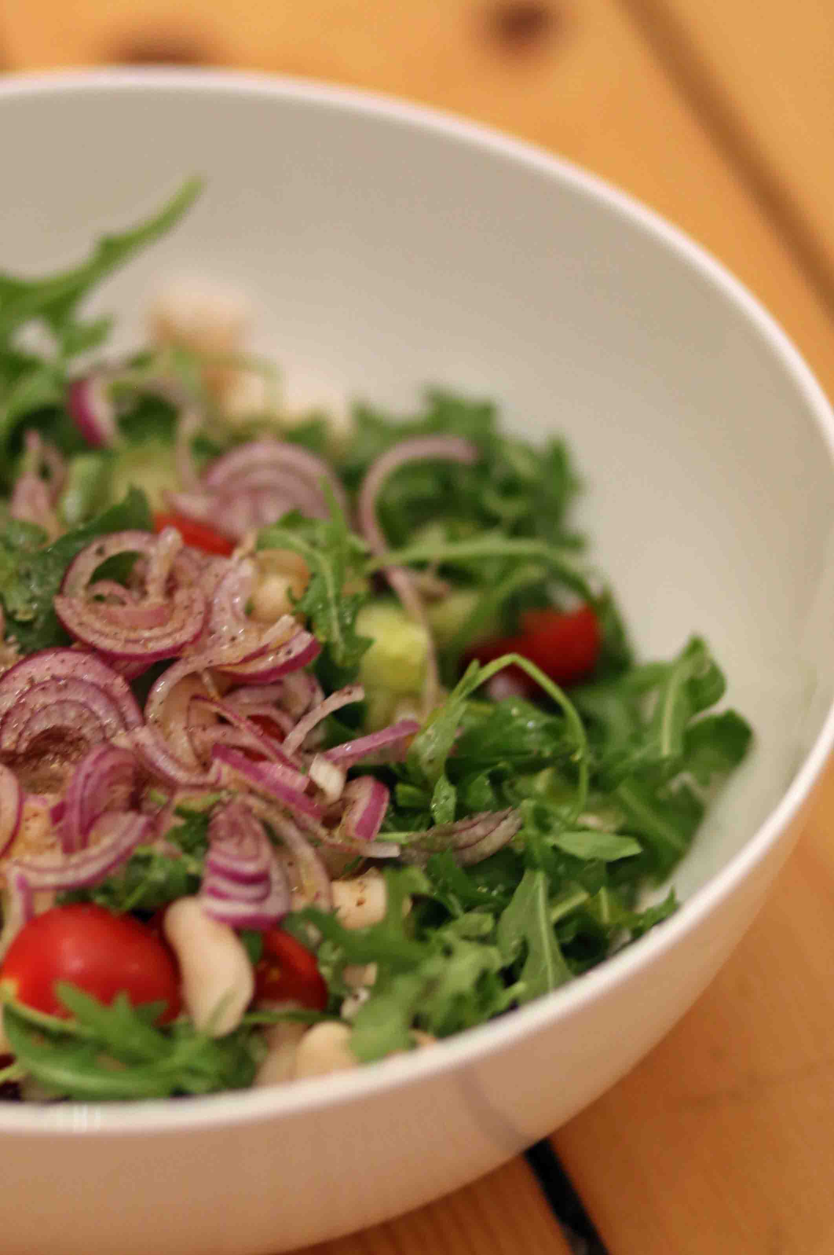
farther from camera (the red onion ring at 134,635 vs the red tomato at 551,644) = red tomato
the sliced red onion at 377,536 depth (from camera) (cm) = 30
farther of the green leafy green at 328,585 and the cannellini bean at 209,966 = green leafy green
